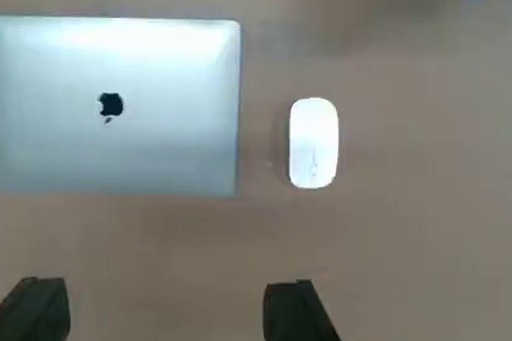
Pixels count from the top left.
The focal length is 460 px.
Prompt: Judging by the image, how wide do you think the white mouse seen at (312, 143) is?
Response: ~6.1 cm

Prompt: How far would I have to move to get from the white mouse seen at (312, 143) to the closed silver MacBook seen at (112, 105) in a straight line?
Response: ~24.6 cm

Prompt: How long is the white mouse seen at (312, 143) in actual size?
Response: ~11.3 cm

